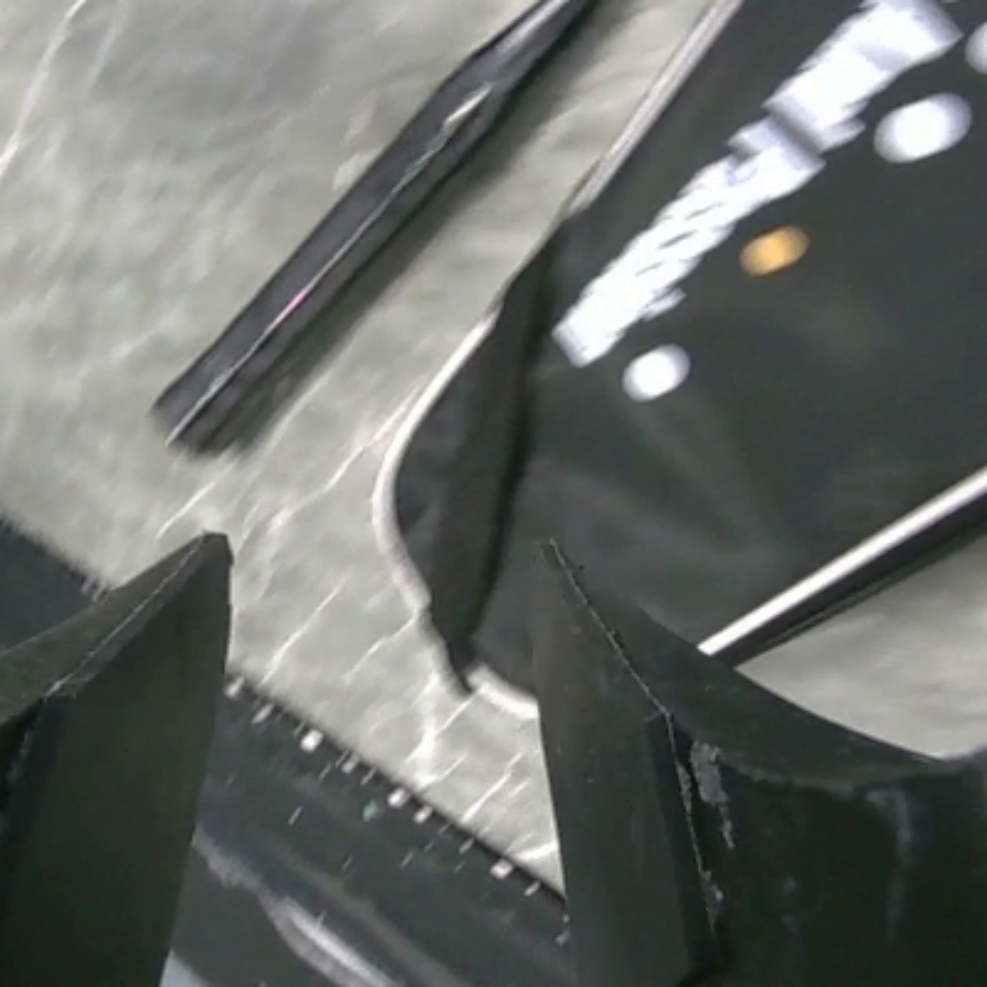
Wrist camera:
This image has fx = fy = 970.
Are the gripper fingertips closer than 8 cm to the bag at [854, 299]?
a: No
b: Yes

a

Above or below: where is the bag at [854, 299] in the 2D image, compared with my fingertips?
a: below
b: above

b

